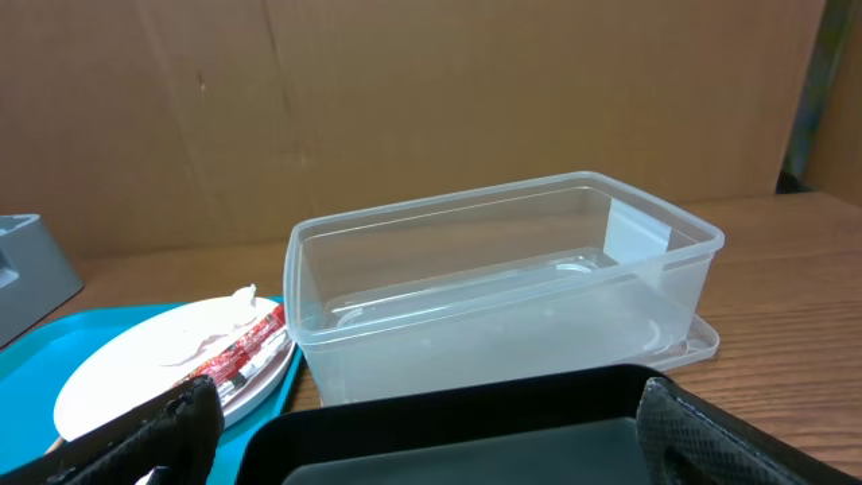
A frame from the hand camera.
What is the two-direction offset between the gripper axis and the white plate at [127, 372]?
26.6 centimeters to the left, 19.3 centimeters down.

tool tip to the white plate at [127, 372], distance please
About 39.8 centimeters.

